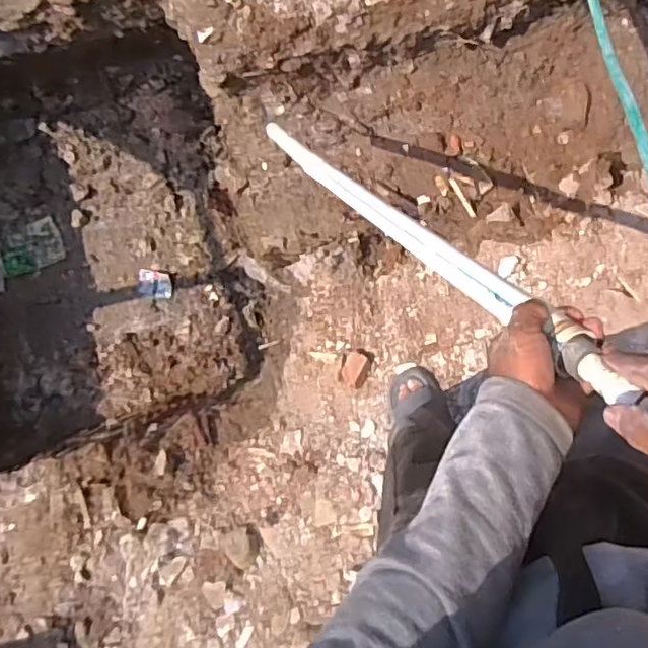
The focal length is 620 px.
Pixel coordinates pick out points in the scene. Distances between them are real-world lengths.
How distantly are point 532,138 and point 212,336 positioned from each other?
1.100 metres

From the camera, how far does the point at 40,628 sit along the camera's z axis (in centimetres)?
159.2

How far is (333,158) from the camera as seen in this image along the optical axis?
1443 millimetres

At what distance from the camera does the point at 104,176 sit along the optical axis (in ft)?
6.203

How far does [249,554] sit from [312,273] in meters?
0.556

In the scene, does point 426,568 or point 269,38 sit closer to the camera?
point 426,568

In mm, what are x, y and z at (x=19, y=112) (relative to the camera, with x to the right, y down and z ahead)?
(-830, -608, 1812)

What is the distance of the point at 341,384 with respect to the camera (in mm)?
1256

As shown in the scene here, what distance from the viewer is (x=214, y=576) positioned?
1296 millimetres

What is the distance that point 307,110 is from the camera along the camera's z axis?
1.412 m

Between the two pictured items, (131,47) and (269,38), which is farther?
(131,47)

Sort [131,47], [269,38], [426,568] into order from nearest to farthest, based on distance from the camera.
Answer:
[426,568] → [269,38] → [131,47]

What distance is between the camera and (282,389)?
1.340 metres

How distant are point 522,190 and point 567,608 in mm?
1101

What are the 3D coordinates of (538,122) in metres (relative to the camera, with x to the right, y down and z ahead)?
(0.506, -0.476, 1.334)

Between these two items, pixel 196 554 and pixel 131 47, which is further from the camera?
pixel 131 47

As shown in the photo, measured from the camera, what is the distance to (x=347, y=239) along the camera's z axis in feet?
4.335

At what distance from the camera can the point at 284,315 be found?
1.378 metres

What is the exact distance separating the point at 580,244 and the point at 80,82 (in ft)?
4.634

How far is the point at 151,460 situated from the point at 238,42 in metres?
0.896

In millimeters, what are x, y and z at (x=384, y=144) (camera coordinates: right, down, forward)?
(152, -437, 1428)

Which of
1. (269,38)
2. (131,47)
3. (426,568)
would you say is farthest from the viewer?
(131,47)

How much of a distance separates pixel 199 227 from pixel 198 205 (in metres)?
0.074
